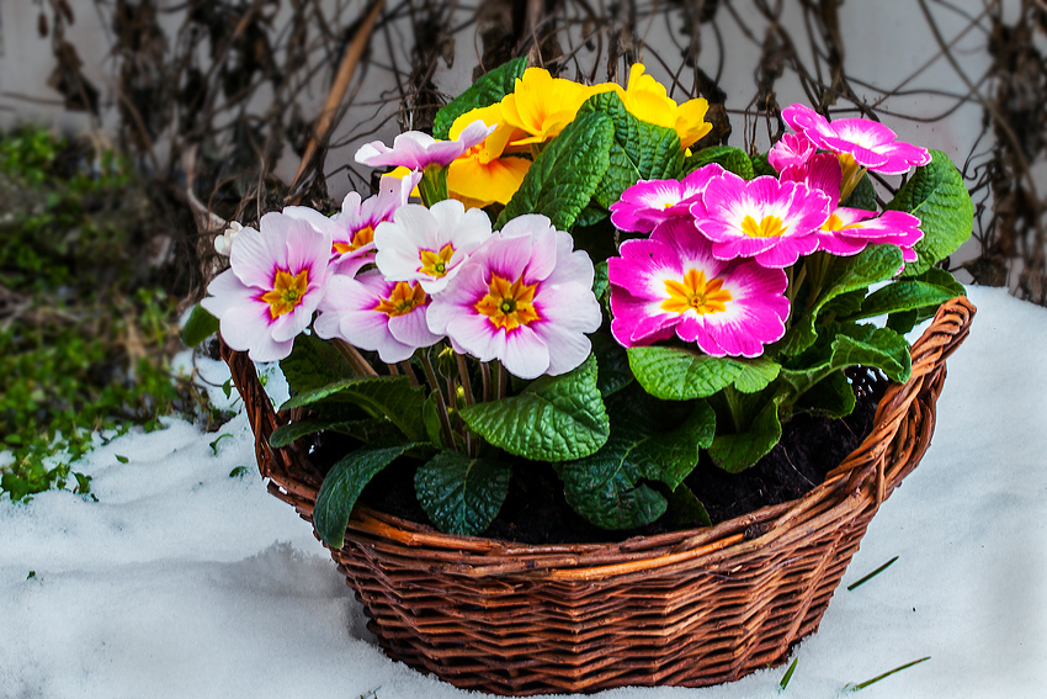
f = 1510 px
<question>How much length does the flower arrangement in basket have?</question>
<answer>About 252 mm</answer>
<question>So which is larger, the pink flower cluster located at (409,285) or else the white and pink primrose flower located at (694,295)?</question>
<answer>The pink flower cluster</answer>
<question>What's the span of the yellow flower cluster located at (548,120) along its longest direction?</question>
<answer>About 97 mm</answer>
